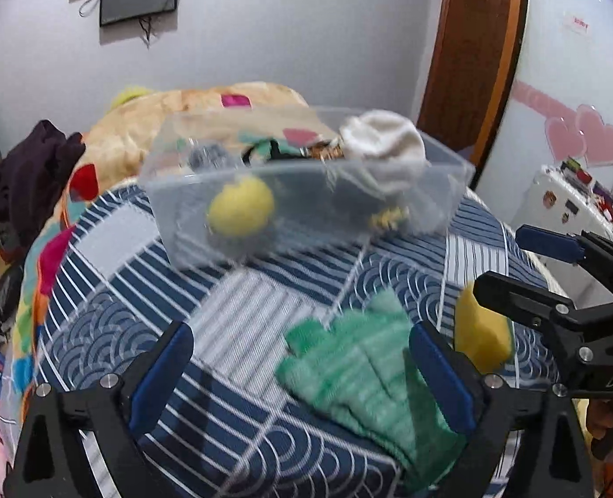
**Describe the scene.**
A clear plastic bin holding assorted items sits on a blue and white patterned cloth. A crumpled green cloth and a yellow object lie in front of it, with black and blue gripper fingers in the foreground. Behind are a pale wall, brown wood and pink heart decorations.

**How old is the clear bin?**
I can't tell the bin's age from a photo.

**The white cloth pouch located at (x=384, y=150) is it farther from camera than the point located at (x=364, y=373)?**
Yep

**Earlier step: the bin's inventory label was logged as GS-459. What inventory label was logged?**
The logged inventory label was GS-459.

**What distance separates the yellow ball located at (x=241, y=211) from the camera, in centimeters?**
16.2

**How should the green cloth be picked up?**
Pinch a raised fold gently.

**Based on this photo, what's the distance between the blue patterned cloth located at (x=134, y=281) and the white cloth pouch located at (x=384, y=150), in centimeters?**
21.9

